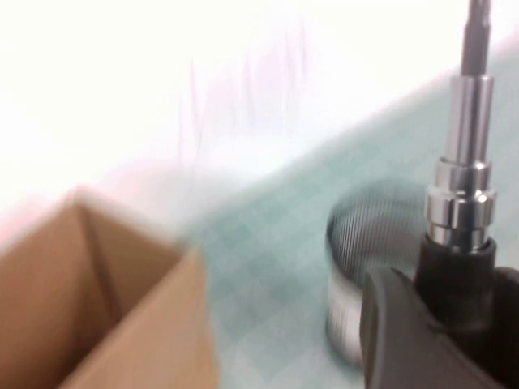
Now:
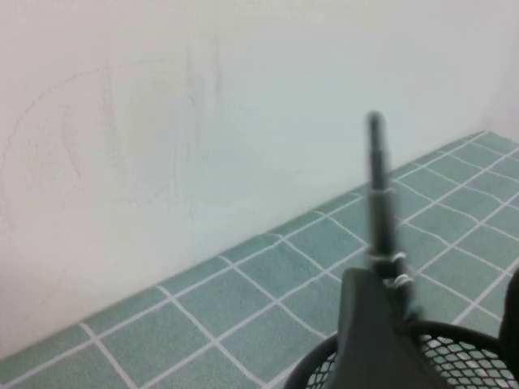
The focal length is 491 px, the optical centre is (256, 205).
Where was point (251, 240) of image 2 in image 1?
[332, 162]
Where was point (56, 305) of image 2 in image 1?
[224, 203]
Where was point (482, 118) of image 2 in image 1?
out of view
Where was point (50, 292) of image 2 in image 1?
[221, 195]
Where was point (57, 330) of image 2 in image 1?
[225, 216]
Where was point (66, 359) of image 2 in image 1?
[233, 230]
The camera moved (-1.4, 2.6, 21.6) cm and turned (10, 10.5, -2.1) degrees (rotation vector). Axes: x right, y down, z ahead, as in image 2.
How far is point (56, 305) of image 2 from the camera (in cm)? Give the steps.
In image 1: (224, 203)
Lens distortion: small
Corrected for the turn = (224, 203) rotated by (-10, -10.5, 2.1) degrees = (129, 288)
Disparity in x = 129 - 56 = 73 px
Pixels from centre = 129 - 256 = -127 px
Depth = (focal length * move right - pixels from centre * move ahead) / disparity = (491 * (-1.4) - (-127) * 21.6) / 73 = (-687.4 - (-2743.2)) / 73 = 2055.8 / 73 = 28.2 cm
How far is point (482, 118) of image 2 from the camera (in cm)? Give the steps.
In image 1: out of view, so can't triangulate
Estimated depth: about 55.4 cm
